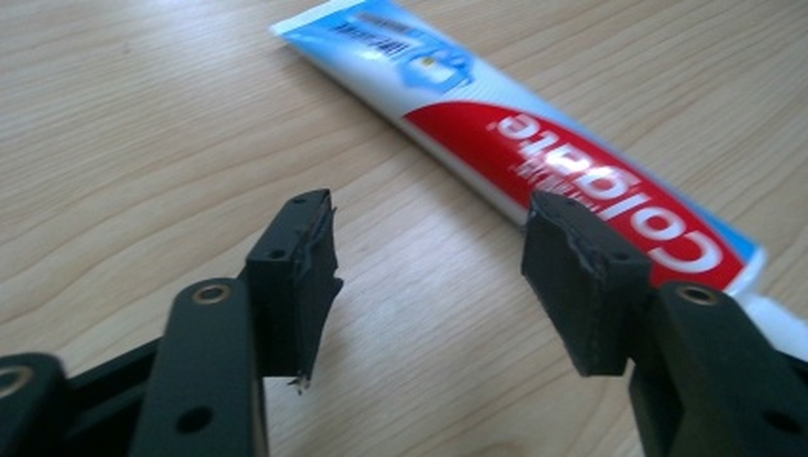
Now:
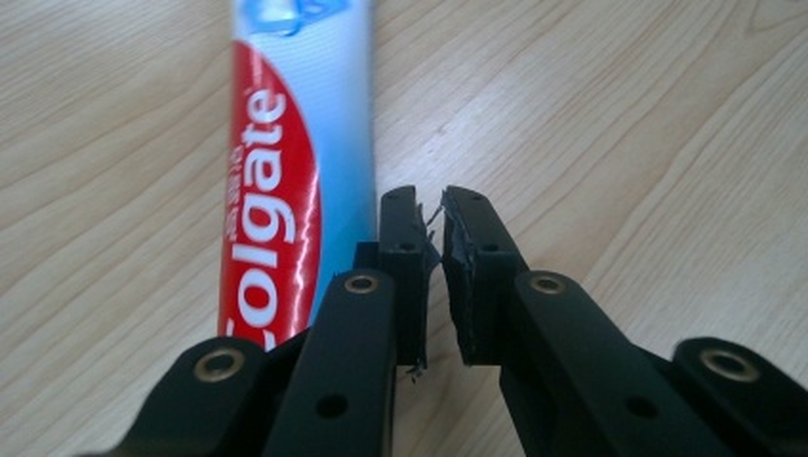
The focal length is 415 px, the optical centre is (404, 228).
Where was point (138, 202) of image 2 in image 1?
[342, 192]
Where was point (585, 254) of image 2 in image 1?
hidden
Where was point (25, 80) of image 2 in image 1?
[263, 89]
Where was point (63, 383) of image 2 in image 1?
hidden
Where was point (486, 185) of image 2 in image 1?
hidden
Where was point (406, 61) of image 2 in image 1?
hidden
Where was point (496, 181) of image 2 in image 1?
hidden
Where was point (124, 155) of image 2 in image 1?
[333, 154]
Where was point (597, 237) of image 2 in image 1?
hidden
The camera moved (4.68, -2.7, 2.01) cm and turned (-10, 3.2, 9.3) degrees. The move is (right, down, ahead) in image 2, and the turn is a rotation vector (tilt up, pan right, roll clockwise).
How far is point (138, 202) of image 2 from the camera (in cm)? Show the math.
In image 1: (342, 192)
Lens distortion: small
Corrected for the turn = (342, 192) rotated by (10, -3.2, -9.3) degrees = (305, 130)
Shift in x = 305 - 138 = 167 px
Pixels from centre = 305 - 404 = -99 px
Depth = (focal length · move right - pixels from centre · move ahead) / shift = (415 · 4.68 - (-99) · 2.01) / 167 = (1942.2 - (-198.99)) / 167 = 2141.19 / 167 = 12.8 cm
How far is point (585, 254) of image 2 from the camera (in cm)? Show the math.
In image 1: hidden, so can't triangulate
Estimated depth ≈ 13.2 cm
